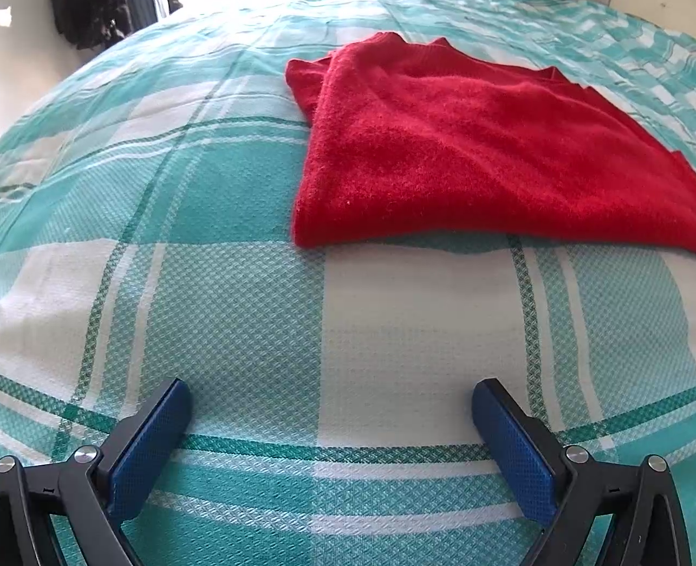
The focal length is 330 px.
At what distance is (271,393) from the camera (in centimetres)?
8.7

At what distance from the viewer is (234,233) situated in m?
0.12

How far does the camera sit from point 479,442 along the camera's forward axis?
0.270ft

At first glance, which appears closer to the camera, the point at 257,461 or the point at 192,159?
the point at 257,461

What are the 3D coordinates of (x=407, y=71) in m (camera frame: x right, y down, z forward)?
(0.046, -0.156, 0.209)

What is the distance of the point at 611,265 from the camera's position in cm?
12.0

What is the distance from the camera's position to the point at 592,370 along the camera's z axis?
3.75 inches

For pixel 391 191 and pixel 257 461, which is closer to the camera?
pixel 257 461

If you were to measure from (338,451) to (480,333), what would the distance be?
0.06 m

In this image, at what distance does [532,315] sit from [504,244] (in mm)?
31

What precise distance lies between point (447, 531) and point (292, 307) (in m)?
0.08

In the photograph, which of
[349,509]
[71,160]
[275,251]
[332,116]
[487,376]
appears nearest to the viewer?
[349,509]

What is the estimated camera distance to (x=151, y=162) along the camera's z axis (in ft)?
0.51

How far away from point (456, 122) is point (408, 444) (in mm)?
143

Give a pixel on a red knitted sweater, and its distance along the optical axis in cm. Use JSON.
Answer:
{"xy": [486, 146], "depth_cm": 13.7}

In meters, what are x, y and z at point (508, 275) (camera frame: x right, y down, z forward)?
(0.060, -0.003, 0.114)

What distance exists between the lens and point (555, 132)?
0.494ft

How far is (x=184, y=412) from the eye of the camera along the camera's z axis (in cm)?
8.2
